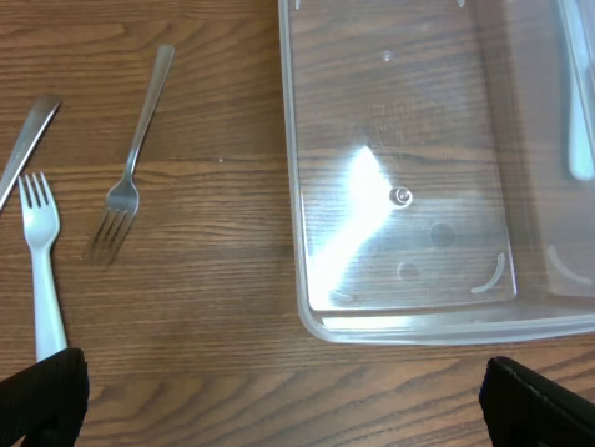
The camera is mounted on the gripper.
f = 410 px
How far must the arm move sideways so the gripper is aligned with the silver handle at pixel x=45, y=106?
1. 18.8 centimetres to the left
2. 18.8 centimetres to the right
1. 18.8 centimetres to the left

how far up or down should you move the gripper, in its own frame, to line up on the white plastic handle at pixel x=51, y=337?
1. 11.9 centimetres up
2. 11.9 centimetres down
2. 11.9 centimetres down

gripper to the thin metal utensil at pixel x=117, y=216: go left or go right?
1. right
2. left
2. left

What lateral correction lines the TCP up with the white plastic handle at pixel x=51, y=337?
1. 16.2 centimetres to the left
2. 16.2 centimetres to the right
1. 16.2 centimetres to the left

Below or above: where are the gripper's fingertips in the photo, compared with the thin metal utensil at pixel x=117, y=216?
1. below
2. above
1. below

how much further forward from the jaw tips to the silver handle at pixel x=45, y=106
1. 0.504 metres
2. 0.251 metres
2. 0.251 metres

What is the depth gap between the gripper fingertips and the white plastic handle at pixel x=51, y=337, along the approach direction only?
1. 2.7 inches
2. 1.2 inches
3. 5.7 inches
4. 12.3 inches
3. 5.7 inches

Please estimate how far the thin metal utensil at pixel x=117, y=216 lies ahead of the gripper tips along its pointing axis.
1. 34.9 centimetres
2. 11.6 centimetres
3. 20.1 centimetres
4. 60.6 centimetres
3. 20.1 centimetres

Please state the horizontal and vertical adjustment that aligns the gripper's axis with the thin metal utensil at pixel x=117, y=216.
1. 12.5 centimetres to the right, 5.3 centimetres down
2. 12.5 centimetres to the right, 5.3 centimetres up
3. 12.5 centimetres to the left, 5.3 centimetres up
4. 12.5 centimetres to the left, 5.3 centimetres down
4. 12.5 centimetres to the left, 5.3 centimetres down

